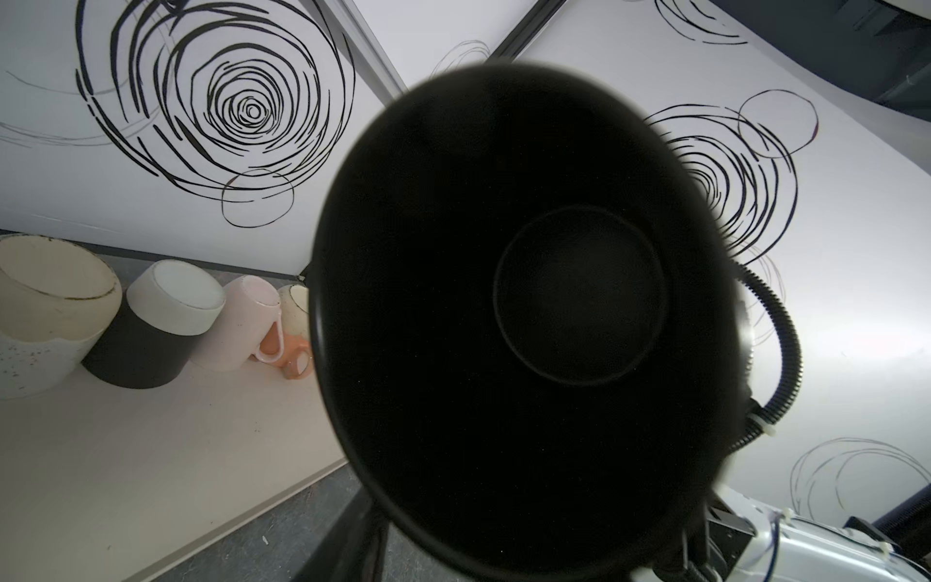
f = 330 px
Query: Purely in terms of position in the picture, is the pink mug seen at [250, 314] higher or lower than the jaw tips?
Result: higher
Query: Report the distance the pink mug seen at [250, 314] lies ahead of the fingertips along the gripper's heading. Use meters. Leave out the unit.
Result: 0.287
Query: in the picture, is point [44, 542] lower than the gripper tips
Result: yes
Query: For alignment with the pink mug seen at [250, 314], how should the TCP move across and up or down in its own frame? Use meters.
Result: 0.254 left, 0.108 down
